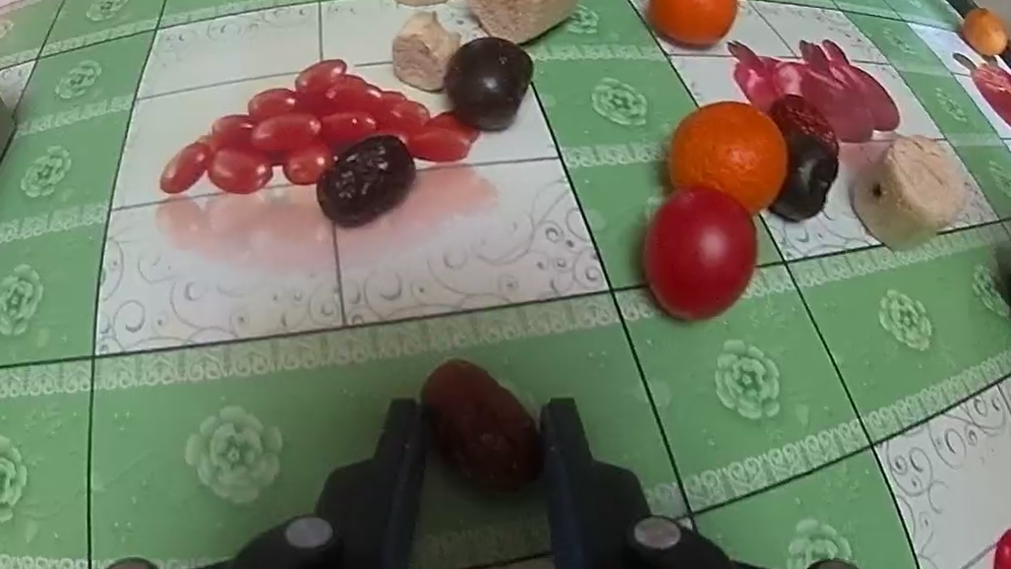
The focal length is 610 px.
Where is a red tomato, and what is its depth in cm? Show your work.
Pixel: (697, 256)
Edge pixels: (699, 188), (699, 318)
Apparent size = 318 - 188 = 130 px
Physical size ≈ 3.1 cm
Distance from the camera = focal length · physical size / apparent size = 610 · 3.1 / 130 = 14.5 cm
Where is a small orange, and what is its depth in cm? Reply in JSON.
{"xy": [731, 150], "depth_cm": 14.8}
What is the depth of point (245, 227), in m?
0.154
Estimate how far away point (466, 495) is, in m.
0.122
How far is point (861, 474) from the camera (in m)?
0.126
